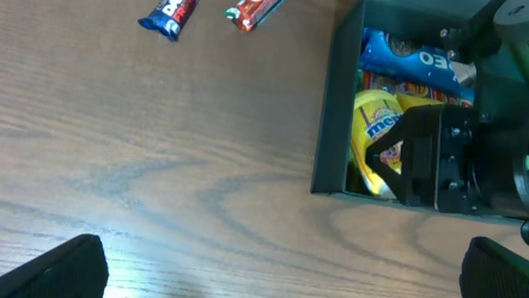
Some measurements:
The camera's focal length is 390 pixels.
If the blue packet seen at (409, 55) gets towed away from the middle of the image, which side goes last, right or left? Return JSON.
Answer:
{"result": "left"}
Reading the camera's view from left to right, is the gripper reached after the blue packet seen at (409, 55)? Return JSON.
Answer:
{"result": "no"}
